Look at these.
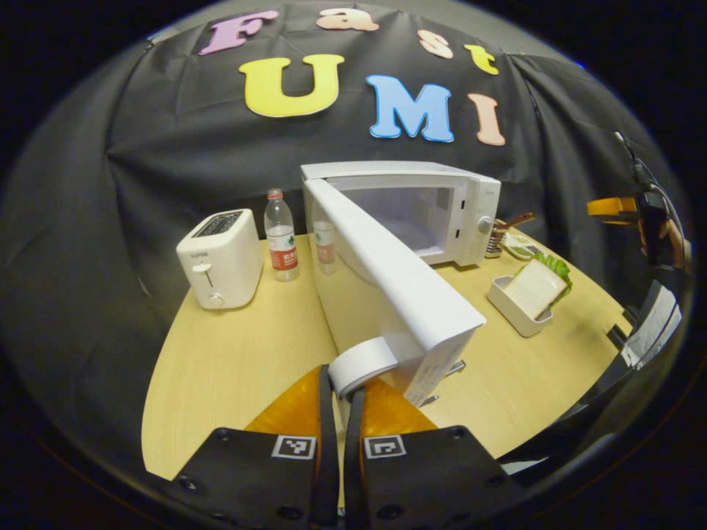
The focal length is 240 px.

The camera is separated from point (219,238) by 40cm.
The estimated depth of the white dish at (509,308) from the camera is 42cm.
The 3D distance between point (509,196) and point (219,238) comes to 118cm.
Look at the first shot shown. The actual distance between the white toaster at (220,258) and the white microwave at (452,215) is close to 52cm.
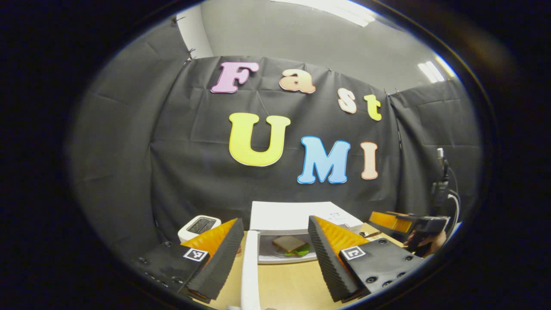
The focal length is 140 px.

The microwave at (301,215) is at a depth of 51cm.
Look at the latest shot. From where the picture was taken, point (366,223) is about 79cm away.
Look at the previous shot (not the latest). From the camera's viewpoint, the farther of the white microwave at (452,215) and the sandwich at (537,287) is the white microwave.
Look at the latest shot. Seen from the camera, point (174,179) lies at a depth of 63cm.
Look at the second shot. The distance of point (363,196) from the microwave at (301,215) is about 65cm.
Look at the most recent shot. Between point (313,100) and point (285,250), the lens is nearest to point (285,250).
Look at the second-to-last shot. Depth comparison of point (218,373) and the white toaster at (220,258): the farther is the white toaster at (220,258).
